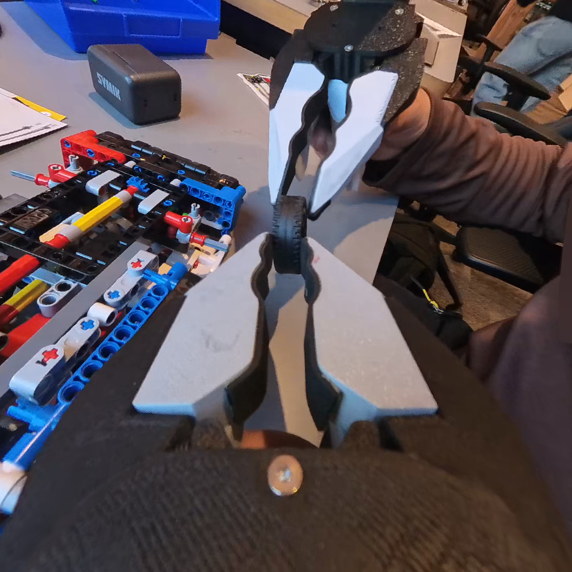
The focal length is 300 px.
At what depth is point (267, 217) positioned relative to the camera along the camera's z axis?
10.80 inches

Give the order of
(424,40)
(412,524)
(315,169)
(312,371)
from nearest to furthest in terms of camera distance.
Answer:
(412,524)
(312,371)
(424,40)
(315,169)

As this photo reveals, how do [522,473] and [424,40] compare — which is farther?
[424,40]

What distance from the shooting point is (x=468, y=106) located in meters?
1.471

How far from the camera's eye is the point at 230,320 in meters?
0.087

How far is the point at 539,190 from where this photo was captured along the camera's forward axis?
312 mm

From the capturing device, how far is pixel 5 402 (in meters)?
0.097

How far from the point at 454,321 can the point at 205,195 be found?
1.089 ft

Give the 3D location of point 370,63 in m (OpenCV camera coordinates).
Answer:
(0.054, -0.141, 0.179)

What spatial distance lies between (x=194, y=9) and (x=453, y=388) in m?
0.600

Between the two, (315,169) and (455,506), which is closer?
(455,506)

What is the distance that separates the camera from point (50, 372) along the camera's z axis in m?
0.099

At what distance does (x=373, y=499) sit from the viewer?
49 millimetres

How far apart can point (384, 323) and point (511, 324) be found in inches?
9.69

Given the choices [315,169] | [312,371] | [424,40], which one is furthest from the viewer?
[315,169]

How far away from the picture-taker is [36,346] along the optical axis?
0.348ft

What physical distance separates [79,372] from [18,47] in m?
0.440

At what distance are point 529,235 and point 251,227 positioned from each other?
0.343 metres

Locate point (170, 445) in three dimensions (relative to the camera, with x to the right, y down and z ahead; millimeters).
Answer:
(-22, 31, 60)

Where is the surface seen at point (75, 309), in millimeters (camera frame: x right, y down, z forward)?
(-83, 9, 119)

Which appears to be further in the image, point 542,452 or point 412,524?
point 542,452

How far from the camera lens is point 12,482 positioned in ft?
0.268
